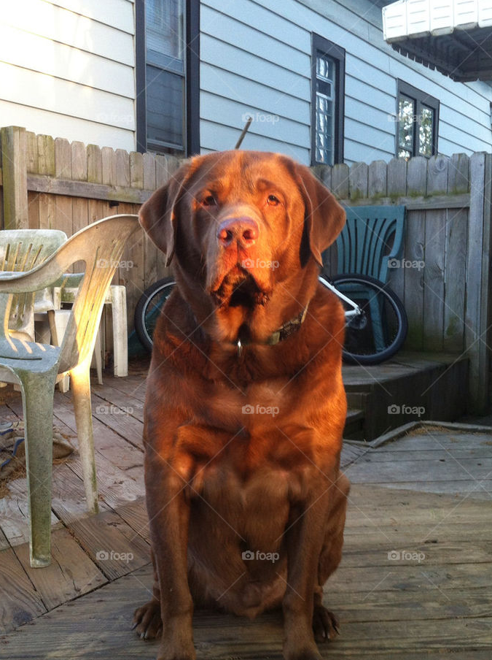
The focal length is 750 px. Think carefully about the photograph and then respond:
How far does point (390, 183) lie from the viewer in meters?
6.90

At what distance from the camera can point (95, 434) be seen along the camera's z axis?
3.92m

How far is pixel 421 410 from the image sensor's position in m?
5.62

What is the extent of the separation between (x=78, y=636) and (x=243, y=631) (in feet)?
1.38

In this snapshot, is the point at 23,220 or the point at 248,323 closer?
the point at 248,323

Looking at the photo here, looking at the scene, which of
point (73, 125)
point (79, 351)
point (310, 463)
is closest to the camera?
point (310, 463)

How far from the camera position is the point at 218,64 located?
7660mm

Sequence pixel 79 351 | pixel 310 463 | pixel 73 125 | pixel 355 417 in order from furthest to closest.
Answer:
pixel 73 125 > pixel 355 417 > pixel 79 351 > pixel 310 463

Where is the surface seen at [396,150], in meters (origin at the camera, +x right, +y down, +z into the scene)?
(2.28, -2.71, 11.52)

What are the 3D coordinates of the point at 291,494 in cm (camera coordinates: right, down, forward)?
(11, 39, 175)

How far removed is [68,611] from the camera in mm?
2005

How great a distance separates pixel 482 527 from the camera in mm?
2719

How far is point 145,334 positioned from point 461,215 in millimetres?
2903

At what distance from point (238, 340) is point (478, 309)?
5.04 metres

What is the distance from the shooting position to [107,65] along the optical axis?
647cm

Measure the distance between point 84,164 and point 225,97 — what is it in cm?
251

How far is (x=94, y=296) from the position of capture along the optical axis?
2.76 m

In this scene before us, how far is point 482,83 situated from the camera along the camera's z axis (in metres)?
15.0

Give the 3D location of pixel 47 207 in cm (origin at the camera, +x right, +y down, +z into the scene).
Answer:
(-145, -89, 553)

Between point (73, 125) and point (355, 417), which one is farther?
point (73, 125)

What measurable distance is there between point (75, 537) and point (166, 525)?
38.1 inches

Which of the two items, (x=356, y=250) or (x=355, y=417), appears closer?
(x=355, y=417)

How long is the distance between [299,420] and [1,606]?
100cm
